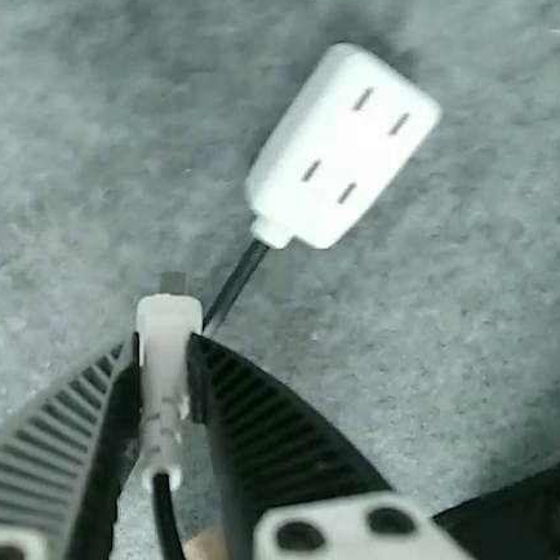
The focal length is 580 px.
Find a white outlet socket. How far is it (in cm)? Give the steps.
Position in the image: (343, 146)
Edges: (264, 240), (394, 71)
Size in the image = √((394 − 264)² + (240 − 71)²) = 213 px
True size ≈ 5.8 cm
Depth = focal length × true size ÷ size in the image = 580 × 5.8 ÷ 213 = 15.8 cm
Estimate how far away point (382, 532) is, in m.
0.07
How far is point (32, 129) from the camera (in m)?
0.17
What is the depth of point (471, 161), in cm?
17.9
